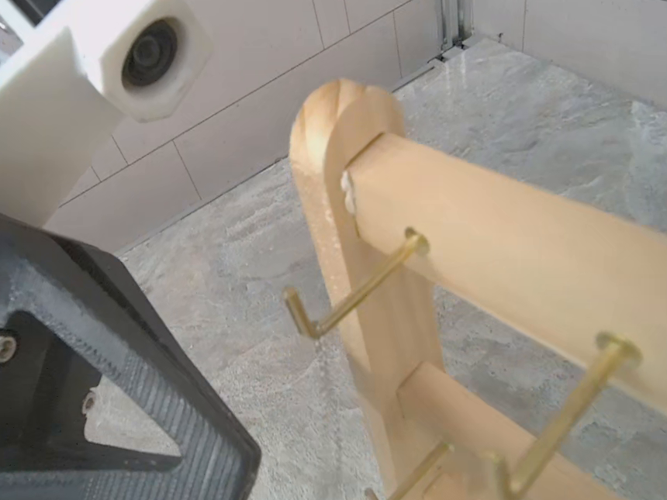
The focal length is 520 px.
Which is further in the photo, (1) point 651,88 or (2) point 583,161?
(1) point 651,88

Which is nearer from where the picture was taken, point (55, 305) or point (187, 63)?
point (55, 305)

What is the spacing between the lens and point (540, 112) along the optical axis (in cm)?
56.1

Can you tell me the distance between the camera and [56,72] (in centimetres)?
14.4

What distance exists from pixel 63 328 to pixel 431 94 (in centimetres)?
56.2

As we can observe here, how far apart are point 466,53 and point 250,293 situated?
378 millimetres

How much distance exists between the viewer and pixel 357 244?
13.4 cm

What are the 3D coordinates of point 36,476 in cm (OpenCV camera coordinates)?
(-7.3, 5.2, 11.6)

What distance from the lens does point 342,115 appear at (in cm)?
11.5

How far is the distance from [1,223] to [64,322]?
0.104ft

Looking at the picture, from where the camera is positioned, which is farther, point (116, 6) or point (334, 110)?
point (116, 6)

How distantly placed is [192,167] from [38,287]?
0.546m

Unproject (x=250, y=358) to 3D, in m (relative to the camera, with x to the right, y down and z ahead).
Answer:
(-0.075, 0.088, 0.440)

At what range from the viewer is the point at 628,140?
20.01 inches

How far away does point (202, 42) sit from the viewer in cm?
15.8

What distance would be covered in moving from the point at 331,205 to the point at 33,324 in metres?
0.085

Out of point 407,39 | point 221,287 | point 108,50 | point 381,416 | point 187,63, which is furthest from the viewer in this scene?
point 407,39

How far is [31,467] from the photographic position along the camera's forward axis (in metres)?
0.119

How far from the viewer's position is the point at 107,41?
0.452 ft

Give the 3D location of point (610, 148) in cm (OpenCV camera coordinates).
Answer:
(23.4, -8.1, 50.7)

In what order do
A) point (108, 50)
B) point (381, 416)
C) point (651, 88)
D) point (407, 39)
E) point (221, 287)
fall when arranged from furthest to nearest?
point (407, 39) > point (651, 88) > point (221, 287) > point (381, 416) > point (108, 50)

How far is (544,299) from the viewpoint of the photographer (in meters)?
0.099

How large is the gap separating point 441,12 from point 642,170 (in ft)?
1.103
